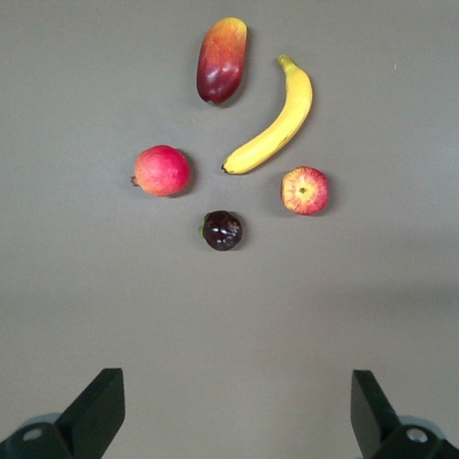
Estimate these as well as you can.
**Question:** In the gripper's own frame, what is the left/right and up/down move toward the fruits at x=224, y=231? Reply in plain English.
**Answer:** Correction is 45 millimeters left and 44 millimeters up.

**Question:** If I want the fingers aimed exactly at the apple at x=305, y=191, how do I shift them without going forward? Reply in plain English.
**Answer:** That's 71 millimeters right and 102 millimeters up.

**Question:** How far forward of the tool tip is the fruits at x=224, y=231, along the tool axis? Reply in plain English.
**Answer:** Approx. 407 millimeters.

